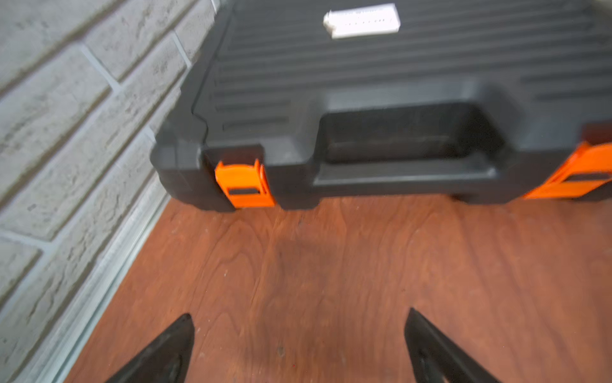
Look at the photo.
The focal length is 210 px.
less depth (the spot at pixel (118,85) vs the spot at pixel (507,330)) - The spot at pixel (507,330)
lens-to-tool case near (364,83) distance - 15.7 centimeters
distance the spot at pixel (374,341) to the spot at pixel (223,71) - 23.7 centimeters
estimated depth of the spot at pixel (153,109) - 26.2 centimeters
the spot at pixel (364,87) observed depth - 15.4 centimeters
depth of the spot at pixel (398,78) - 15.5 centimeters
